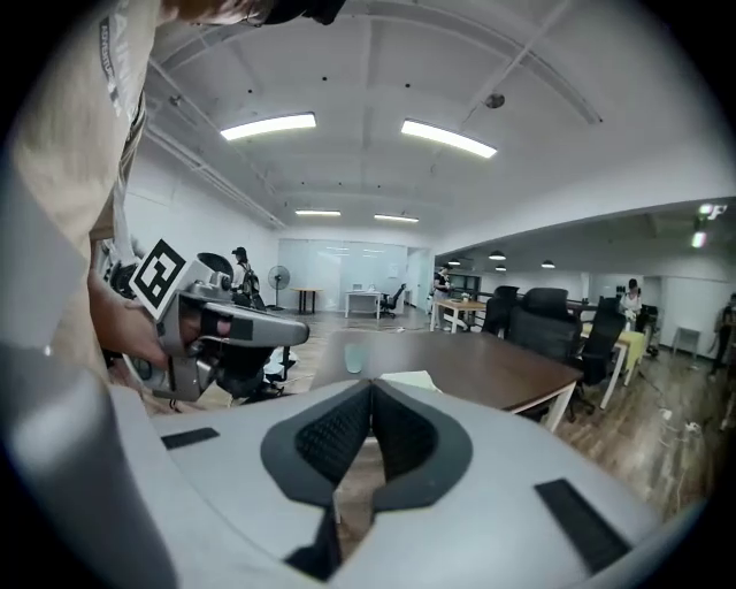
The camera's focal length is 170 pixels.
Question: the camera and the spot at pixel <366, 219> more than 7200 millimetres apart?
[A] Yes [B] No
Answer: B

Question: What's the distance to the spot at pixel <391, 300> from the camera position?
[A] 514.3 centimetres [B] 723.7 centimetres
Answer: A

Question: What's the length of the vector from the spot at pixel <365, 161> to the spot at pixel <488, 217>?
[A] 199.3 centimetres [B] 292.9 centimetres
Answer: B

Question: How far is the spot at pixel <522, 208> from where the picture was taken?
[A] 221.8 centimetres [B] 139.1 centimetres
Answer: A

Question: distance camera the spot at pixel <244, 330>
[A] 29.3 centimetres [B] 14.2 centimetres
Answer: B

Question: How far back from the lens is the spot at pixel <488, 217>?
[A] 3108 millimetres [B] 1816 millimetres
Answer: A

